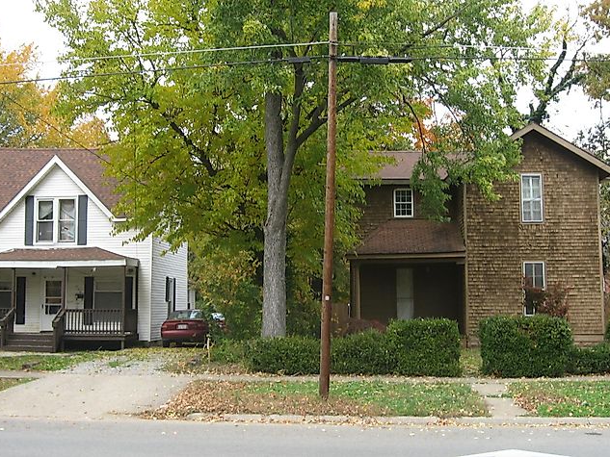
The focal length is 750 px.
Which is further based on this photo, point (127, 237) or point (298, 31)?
point (127, 237)

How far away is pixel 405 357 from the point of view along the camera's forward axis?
1804 centimetres

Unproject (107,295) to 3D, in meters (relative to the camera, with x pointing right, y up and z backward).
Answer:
(-7.61, -2.60, -28.71)

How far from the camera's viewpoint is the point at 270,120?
65.1 feet

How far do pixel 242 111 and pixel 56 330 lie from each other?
11.2 meters

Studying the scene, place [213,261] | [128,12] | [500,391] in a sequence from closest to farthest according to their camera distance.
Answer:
[500,391] < [128,12] < [213,261]

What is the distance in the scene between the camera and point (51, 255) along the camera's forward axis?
27050 millimetres

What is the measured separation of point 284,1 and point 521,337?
9589 mm

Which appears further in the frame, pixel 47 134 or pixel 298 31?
pixel 47 134

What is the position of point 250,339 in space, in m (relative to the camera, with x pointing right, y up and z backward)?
(-1.57, -3.17, -21.49)

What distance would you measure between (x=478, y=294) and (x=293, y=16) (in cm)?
1273

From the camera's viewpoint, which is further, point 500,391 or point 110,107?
point 110,107

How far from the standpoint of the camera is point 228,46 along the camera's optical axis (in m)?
17.5

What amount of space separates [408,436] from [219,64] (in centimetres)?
1012

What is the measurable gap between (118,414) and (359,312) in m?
14.6

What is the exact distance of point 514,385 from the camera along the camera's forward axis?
16351 mm

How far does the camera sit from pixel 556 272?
84.8 feet

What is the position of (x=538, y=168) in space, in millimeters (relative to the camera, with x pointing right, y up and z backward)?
(8016, 2057, -26192)

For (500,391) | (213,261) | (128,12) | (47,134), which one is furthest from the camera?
(47,134)

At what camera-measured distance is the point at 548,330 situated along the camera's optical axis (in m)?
18.0

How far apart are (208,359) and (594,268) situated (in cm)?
1369

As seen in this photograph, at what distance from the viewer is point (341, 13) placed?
56.3 ft

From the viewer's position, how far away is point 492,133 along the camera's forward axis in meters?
19.5
